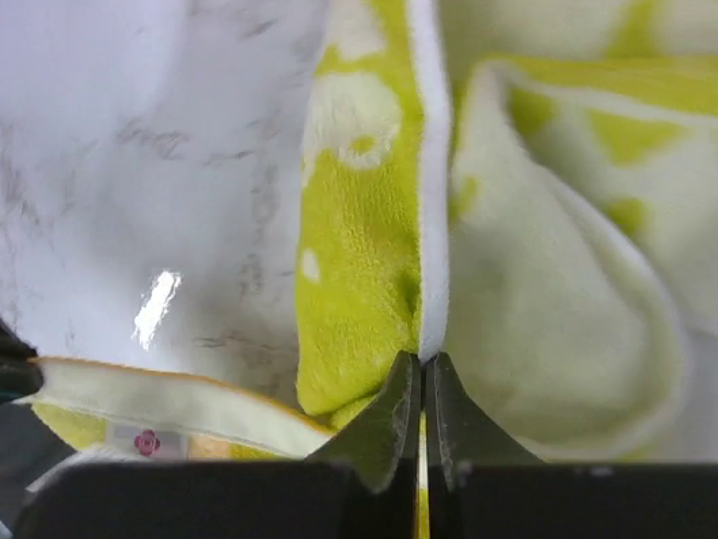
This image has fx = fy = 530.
Input: Side of the towel located at <626, 143> with respect to the end effector: left or right?
A: left
B: right
Output: B
Input: how much further does the gripper need to advance to be level with the towel located at <626, 143>
A: 1.6 inches
B: 0.7 inches
C: 0.4 inches
D: 1.0 inches
Output: A
